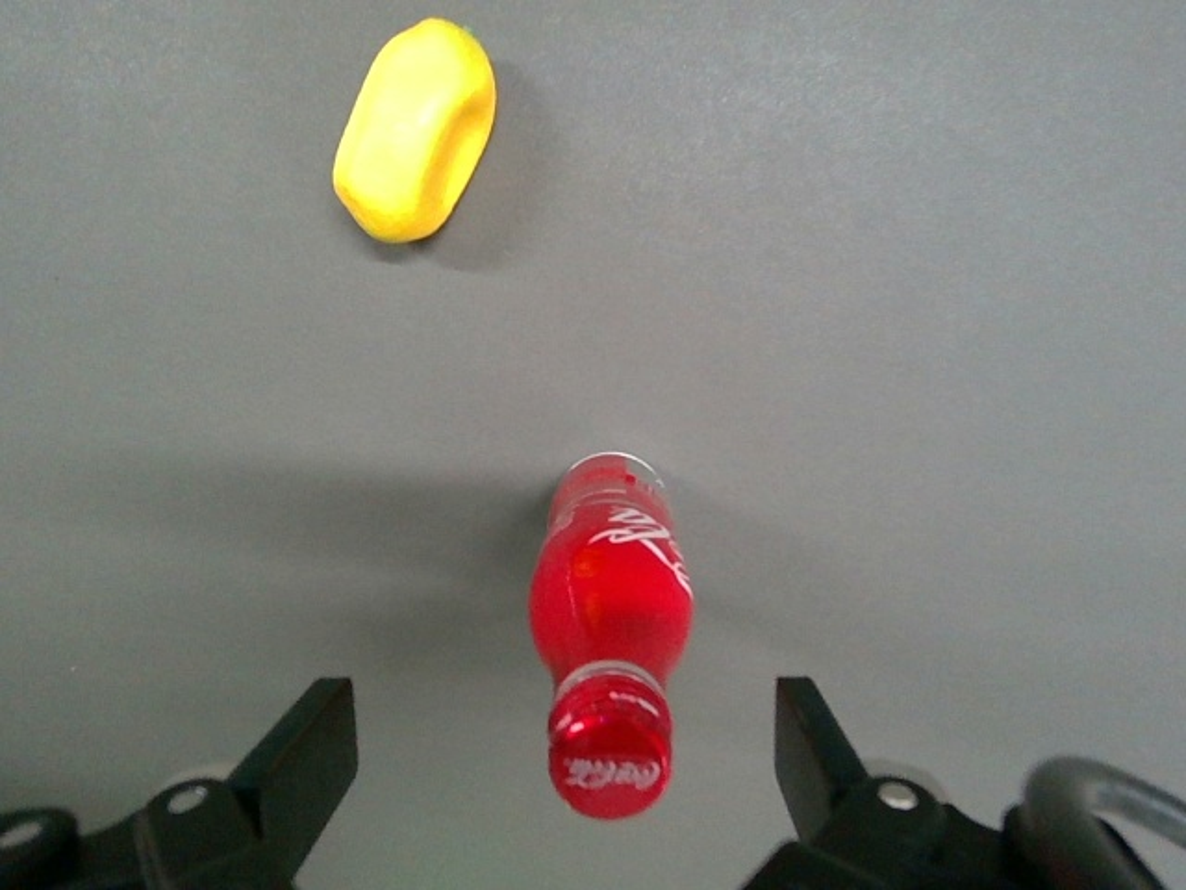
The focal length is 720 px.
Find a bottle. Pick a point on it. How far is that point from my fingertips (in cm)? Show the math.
Where the fingertips would meet: pixel (556, 691), depth ≈ 15.5 cm
Bottle: pixel (610, 601), depth ≈ 19.4 cm
Forward = object depth − fingertip depth = 19.4 − 15.5 = 3.9 cm
Right of the fingertips ≈ 1.2 cm
Down from the fingertips ≈ -1.1 cm
Total distance = √(forward² + right² + down²) = √(3.9² + 1.2² + (-1.1)²) = 4.2 cm
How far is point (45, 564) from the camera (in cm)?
32.8
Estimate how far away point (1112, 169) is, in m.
0.300
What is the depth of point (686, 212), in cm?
30.0
